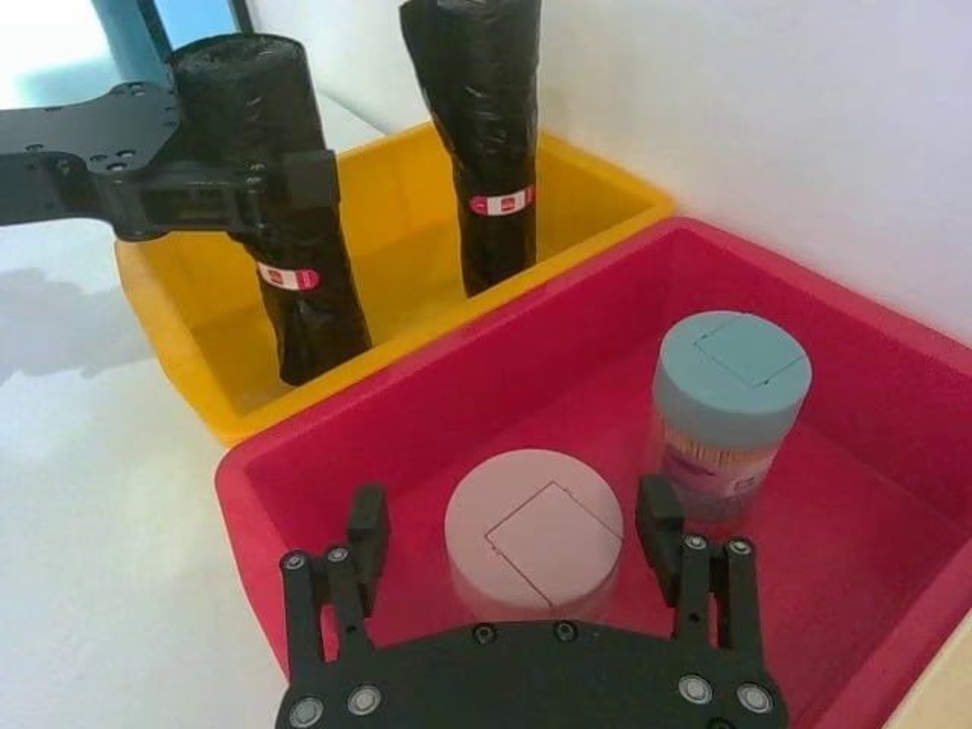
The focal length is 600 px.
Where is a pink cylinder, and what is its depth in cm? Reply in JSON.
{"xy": [532, 533], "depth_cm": 16.0}
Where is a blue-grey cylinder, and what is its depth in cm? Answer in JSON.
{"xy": [732, 388], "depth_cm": 19.3}
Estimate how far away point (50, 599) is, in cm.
25.0
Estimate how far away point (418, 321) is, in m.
0.35
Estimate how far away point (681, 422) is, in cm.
20.3
